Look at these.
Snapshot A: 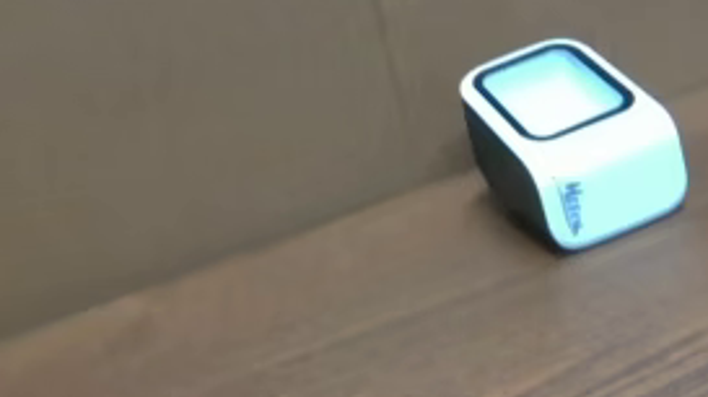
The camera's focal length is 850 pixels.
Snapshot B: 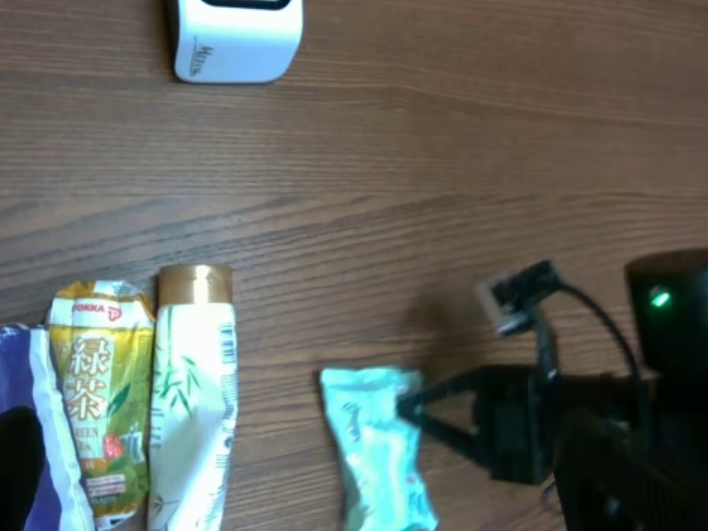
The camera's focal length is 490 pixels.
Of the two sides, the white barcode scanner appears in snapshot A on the right.
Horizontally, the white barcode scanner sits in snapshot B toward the left.
